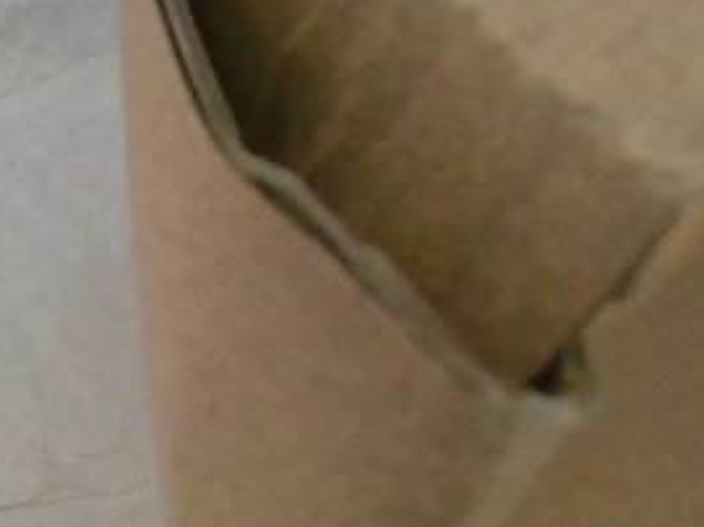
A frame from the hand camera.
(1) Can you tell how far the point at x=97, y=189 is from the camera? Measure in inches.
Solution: 9.8 inches
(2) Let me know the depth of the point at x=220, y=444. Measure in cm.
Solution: 6.3 centimetres
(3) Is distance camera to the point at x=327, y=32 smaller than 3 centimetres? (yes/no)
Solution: no
